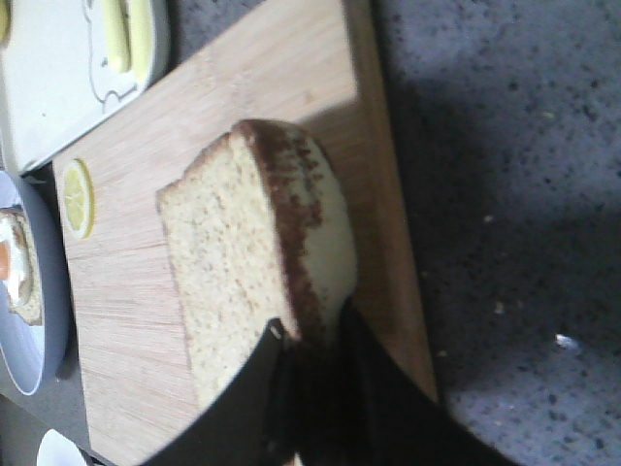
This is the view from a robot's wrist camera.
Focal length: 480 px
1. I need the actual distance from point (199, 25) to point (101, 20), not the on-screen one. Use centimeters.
12.3 centimeters
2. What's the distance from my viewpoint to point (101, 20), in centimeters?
33.7 centimeters
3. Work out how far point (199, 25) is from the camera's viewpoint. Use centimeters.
25.8 centimeters
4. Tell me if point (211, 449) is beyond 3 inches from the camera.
no
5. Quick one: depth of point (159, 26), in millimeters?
265 millimeters
